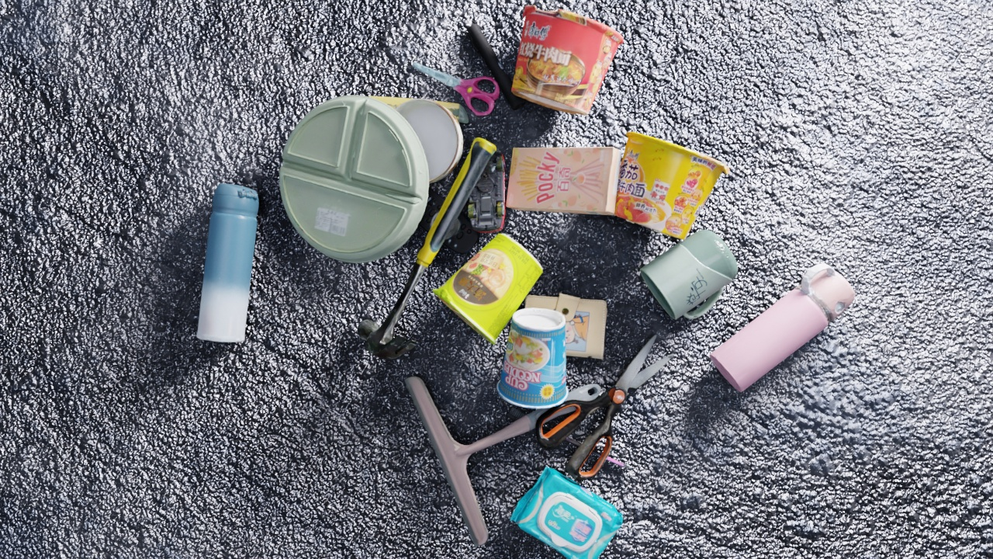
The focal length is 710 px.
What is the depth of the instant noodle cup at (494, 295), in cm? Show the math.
Edge pixels: (526, 248), (462, 320)
Real size across the view: about 12.9 cm
Size in the image = sqrt((526 - 462)^2 + (320 - 248)^2) = 96 px
Depth = focal length * real size / size in the image = 710 * 12.9 / 96 = 95.4 cm
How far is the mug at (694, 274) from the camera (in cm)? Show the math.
Edge pixels: (657, 301), (730, 251)
Real size across the view: about 12.0 cm
Size in the image = sqrt((730 - 657)^2 + (301 - 251)^2) = 88 px
Depth = focal length * real size / size in the image = 710 * 12.0 / 88 = 96.8 cm
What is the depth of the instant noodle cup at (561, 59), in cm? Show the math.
Edge pixels: (523, 10), (622, 43)
Real size across the view: about 13.9 cm
Size in the image = sqrt((622 - 523)^2 + (43 - 10)^2) = 104 px
Depth = focal length * real size / size in the image = 710 * 13.9 / 104 = 94.9 cm
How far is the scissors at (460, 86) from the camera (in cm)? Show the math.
Edge pixels: (411, 66), (496, 82)
Real size across the view: about 12.2 cm
Size in the image = sqrt((496 - 411)^2 + (82 - 66)^2) = 86 px
Depth = focal length * real size / size in the image = 710 * 12.2 / 86 = 100.7 cm
